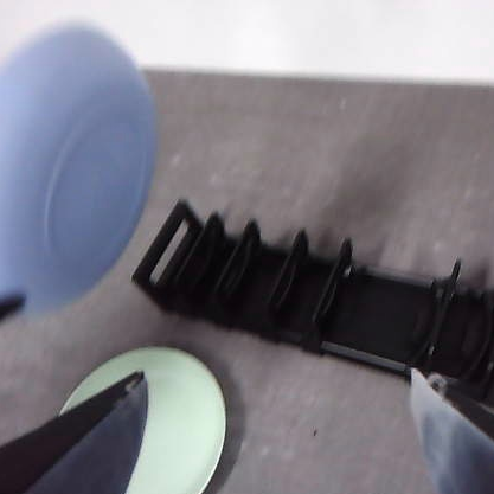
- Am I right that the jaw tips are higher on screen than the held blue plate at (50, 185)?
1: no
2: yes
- 1: no
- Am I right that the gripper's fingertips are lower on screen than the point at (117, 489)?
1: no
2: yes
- 1: no
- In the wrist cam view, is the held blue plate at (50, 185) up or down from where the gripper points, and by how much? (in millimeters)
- up: 8 millimeters
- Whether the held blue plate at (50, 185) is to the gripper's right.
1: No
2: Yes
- 1: No
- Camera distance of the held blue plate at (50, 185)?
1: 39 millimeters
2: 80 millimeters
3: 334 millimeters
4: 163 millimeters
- 3: 334 millimeters
